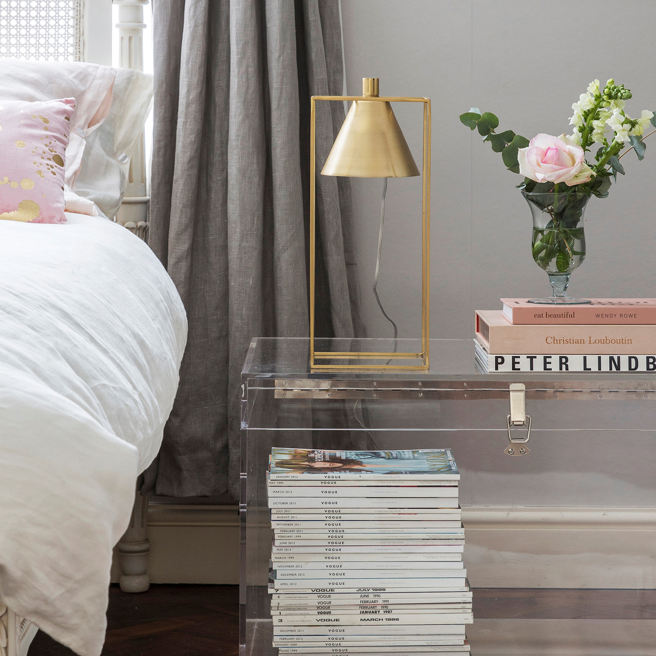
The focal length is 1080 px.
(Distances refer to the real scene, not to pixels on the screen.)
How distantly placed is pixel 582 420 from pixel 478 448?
18 centimetres

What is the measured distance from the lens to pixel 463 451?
1.78m

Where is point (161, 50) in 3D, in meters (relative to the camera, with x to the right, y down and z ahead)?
(-0.34, -0.57, 2.19)

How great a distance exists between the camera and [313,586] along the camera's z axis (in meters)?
1.71

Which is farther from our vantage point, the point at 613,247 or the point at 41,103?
the point at 613,247

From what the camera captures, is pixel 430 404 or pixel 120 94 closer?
pixel 430 404

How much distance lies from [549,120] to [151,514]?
1.19 metres

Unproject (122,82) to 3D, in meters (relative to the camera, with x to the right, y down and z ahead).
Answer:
(-0.42, -0.50, 2.20)

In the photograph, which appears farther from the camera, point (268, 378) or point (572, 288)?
point (572, 288)

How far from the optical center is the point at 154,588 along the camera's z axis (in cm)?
227

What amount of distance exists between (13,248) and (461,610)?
0.90 meters

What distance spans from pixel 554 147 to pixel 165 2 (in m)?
0.90

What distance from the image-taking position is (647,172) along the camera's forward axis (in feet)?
7.59

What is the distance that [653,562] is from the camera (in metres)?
1.87

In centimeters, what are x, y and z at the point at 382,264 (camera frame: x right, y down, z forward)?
(12, -14, 234)

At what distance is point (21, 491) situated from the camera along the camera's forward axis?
0.85 meters

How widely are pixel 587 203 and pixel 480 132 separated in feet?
1.44

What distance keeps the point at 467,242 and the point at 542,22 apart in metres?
0.49

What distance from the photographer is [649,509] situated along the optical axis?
1.87 meters

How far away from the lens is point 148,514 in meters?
2.29

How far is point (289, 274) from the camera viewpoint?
7.06 feet
